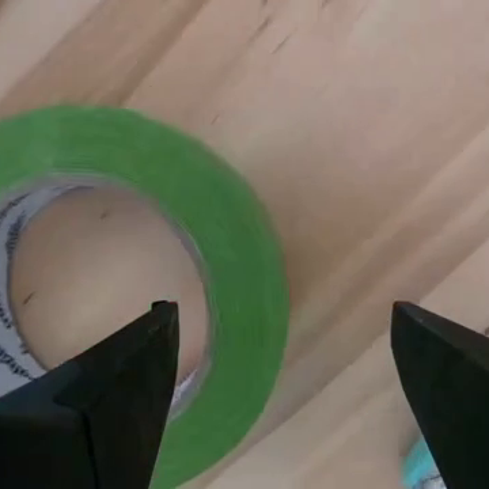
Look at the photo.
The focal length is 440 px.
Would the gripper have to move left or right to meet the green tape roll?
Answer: left
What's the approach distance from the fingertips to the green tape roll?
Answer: 2.8 cm
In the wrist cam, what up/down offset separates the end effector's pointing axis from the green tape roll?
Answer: 4.0 cm up
